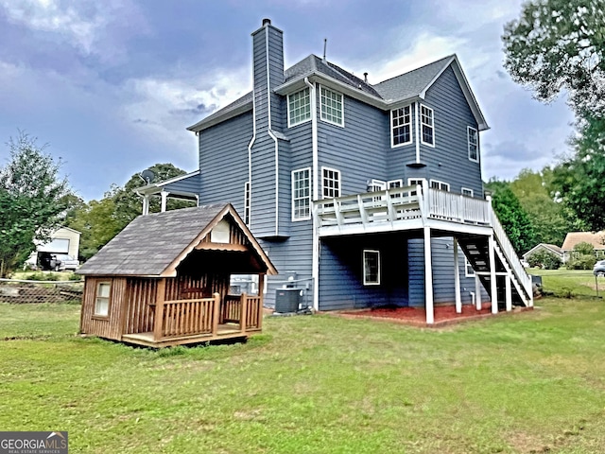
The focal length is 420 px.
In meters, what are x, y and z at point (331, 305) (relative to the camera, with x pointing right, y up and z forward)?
(0.92, -2.50, 13.48)

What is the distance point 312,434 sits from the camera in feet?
12.0

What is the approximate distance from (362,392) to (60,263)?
117 feet

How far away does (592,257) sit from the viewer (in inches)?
1495

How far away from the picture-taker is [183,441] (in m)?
3.48

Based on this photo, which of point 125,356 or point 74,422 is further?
point 125,356

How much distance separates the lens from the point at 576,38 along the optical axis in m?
16.4

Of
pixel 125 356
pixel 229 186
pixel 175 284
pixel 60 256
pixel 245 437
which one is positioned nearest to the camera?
pixel 245 437

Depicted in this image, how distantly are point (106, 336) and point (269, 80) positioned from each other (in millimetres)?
10469

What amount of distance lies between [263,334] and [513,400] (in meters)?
5.16

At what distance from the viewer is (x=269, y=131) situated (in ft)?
47.7

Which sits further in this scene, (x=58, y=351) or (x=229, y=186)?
(x=229, y=186)

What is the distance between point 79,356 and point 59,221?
43.7 feet

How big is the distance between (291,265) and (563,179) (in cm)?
1201

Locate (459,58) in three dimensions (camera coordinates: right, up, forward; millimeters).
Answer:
(6690, 7172, 17875)

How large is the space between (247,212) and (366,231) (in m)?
5.44

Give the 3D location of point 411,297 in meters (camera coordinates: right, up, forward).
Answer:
(3.89, -2.51, 14.98)

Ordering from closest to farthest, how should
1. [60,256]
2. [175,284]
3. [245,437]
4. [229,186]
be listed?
[245,437] → [175,284] → [229,186] → [60,256]

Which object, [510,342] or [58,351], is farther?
[510,342]

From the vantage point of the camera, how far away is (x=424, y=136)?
15.8 metres

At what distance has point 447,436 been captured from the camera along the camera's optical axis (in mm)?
3771

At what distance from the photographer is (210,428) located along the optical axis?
12.3ft

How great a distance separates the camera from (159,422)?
3871 mm
